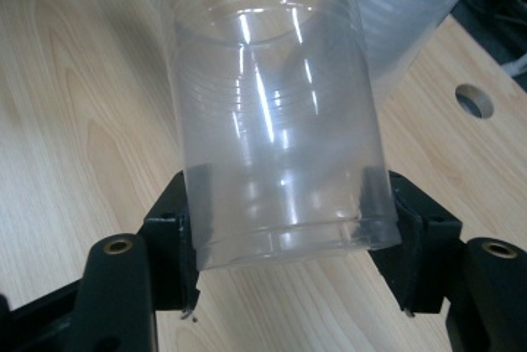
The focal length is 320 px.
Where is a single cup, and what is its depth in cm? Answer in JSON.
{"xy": [281, 132], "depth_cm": 7.0}
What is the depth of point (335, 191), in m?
0.070
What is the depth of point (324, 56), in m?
0.072
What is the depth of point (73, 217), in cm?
22.2
